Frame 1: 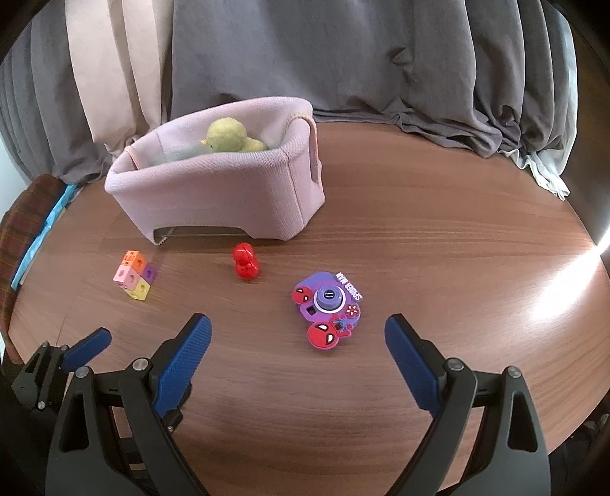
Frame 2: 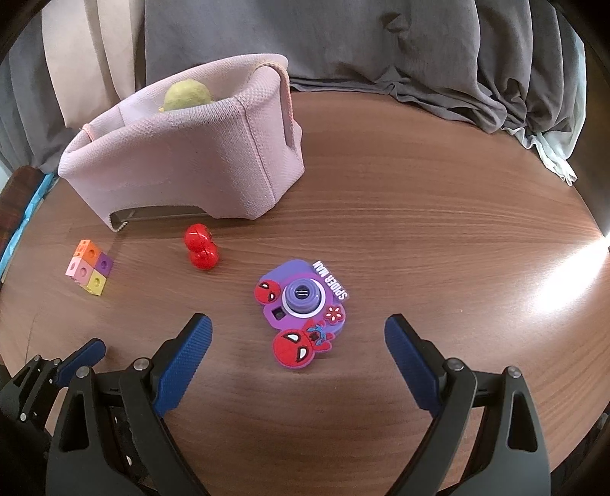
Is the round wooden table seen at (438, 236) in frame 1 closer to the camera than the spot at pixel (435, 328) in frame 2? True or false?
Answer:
False.
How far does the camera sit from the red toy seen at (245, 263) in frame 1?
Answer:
8.0 inches.
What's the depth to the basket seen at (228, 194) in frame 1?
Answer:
7.4 inches.
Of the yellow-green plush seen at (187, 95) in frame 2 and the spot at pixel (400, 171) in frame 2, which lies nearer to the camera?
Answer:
The yellow-green plush seen at (187, 95) in frame 2.
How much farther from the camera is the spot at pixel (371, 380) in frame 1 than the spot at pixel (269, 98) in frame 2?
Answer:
1.3 inches.
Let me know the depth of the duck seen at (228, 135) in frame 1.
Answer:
8.6 inches.
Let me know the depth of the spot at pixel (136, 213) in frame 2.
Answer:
8.5 inches.
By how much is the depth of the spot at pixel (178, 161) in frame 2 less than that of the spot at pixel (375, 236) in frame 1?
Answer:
4.2 inches.
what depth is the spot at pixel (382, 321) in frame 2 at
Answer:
5.4 inches.
